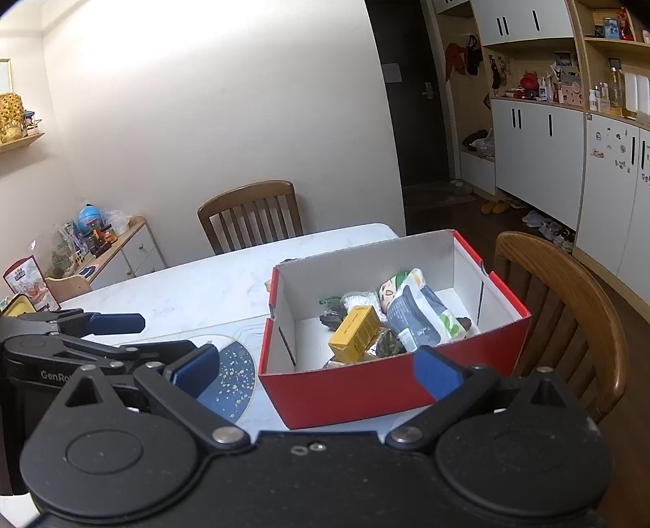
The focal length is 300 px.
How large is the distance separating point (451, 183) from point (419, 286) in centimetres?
290.6

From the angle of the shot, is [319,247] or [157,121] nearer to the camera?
[319,247]

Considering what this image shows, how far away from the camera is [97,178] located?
3.894 ft

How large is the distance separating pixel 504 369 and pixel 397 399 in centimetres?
13.1

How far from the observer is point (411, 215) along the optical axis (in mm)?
2536

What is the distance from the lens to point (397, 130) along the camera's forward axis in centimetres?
267.4

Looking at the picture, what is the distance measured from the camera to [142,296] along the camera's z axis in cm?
70.5

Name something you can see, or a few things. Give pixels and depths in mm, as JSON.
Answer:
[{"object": "wooden chair", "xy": [569, 308], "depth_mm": 402}]

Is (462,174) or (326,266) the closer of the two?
(326,266)

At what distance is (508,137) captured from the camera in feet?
6.07

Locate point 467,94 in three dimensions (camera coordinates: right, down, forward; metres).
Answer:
(1.482, -1.827, 2.339)

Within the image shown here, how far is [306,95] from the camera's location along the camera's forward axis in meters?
1.17

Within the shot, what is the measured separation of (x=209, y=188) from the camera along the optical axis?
1.33 metres

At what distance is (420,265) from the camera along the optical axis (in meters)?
0.45

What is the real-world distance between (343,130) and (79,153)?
1.36 meters

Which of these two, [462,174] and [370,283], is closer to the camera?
[370,283]

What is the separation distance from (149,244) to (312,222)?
839 mm

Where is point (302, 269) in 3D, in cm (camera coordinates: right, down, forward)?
(-2.4, -1.2, 44.9)
